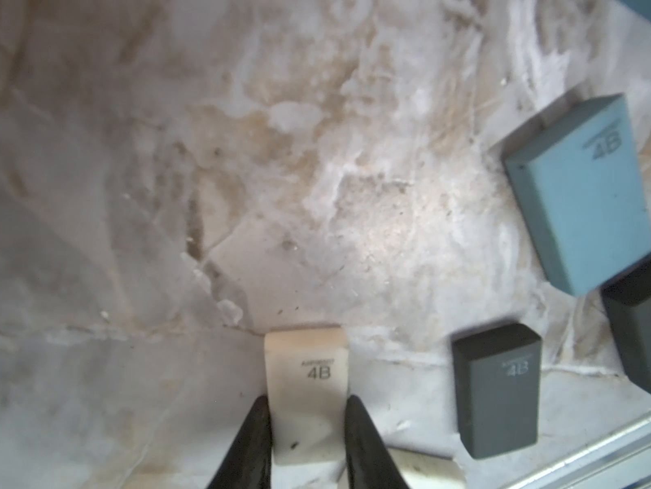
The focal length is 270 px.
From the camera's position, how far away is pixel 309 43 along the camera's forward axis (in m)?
0.06

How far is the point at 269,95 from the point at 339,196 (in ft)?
0.09

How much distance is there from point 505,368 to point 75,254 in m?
0.12

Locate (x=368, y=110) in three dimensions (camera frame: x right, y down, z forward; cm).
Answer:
(1.0, -3.0, 6.8)

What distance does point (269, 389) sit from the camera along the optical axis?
0.08 m

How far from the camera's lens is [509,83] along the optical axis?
7.1cm

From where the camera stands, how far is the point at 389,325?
0.284 ft

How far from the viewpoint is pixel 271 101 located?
0.06m

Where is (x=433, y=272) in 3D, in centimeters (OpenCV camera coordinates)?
(3.2, 0.8, 8.3)

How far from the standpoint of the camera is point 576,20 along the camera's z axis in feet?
0.23

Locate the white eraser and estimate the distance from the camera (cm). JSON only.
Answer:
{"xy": [306, 380], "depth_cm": 7.8}

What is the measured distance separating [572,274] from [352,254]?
6.1cm

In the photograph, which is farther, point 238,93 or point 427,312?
point 427,312

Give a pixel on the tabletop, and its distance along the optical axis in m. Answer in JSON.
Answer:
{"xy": [92, 212], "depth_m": 0.064}

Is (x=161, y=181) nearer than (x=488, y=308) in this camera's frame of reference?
Yes

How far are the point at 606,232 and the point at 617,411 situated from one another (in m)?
0.09

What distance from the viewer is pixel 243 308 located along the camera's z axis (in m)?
0.08

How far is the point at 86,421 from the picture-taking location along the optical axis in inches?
3.18
